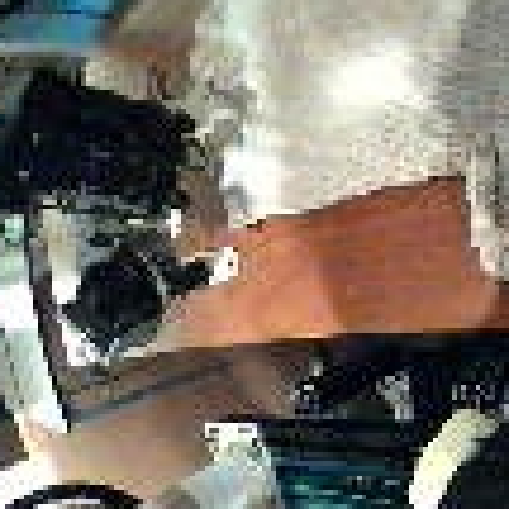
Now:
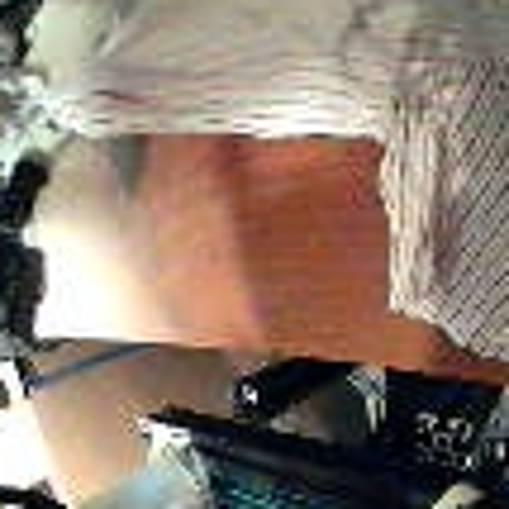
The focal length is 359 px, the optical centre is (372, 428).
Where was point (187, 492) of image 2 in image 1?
[254, 481]
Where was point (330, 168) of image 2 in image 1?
[395, 206]
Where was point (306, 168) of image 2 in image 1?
[378, 206]
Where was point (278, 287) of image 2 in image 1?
[359, 286]
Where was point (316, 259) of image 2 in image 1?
[387, 264]
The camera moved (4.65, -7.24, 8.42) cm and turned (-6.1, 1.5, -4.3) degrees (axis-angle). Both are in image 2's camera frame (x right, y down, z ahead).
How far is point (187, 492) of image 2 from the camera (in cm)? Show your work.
Same point in image 1: (254, 481)
Lens distortion: too large to triangulate
Estimated depth ≈ 42.7 cm
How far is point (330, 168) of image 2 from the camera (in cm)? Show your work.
Same point in image 1: (395, 206)
Lens distortion: too large to triangulate
Estimated depth ≈ 15.4 cm
